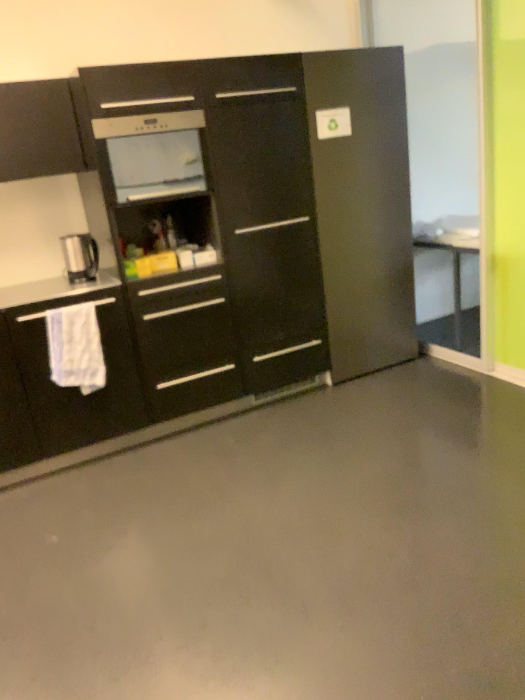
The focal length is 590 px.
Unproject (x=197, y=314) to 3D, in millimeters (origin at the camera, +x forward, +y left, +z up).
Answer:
(3127, 342, 148)

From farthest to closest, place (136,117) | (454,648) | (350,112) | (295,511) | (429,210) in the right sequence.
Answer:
(429,210) → (350,112) → (136,117) → (295,511) → (454,648)

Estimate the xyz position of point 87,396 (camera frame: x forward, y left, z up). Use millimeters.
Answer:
(2967, 875, -273)

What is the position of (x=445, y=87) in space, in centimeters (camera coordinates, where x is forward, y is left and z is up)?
(420, -131, 181)

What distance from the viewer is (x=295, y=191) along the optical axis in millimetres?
3232

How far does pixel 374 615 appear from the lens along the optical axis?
73.1 inches

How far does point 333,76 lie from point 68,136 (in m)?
1.43

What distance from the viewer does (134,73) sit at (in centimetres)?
274

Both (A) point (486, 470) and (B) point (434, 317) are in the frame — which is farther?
(B) point (434, 317)

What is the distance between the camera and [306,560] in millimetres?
2148

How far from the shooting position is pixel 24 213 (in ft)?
10.5

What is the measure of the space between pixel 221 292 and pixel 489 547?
1.79m

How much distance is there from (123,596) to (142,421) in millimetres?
1168

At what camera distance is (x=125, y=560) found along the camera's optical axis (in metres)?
2.27

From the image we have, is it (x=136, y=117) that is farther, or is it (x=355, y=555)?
(x=136, y=117)

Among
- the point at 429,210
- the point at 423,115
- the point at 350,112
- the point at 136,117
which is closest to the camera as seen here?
the point at 136,117

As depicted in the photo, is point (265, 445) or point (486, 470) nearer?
point (486, 470)

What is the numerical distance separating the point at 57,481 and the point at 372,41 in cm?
339

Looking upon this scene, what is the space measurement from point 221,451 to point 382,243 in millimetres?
1584

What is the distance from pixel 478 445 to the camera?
2791 millimetres

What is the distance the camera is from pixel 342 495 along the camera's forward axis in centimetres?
253

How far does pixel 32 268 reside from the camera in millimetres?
3295

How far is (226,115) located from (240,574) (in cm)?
216
